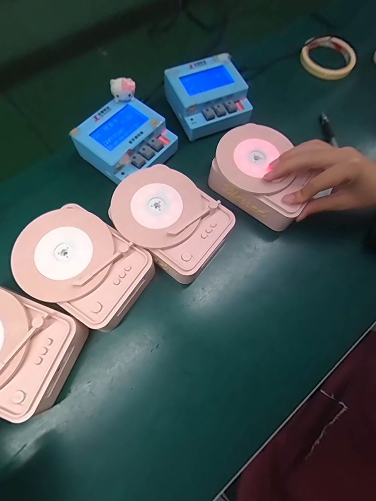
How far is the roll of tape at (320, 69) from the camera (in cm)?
45.9
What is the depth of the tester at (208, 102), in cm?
38.3
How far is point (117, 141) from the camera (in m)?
0.33
